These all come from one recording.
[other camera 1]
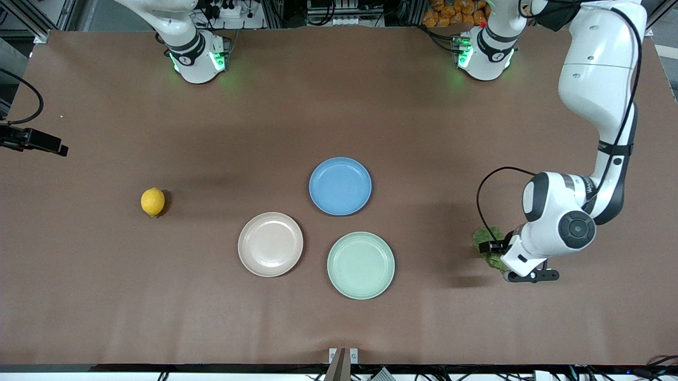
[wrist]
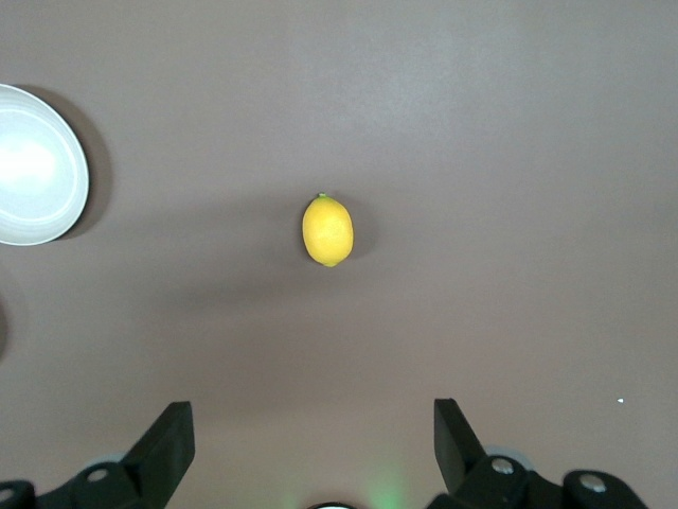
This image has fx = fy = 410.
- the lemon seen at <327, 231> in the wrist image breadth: 78mm
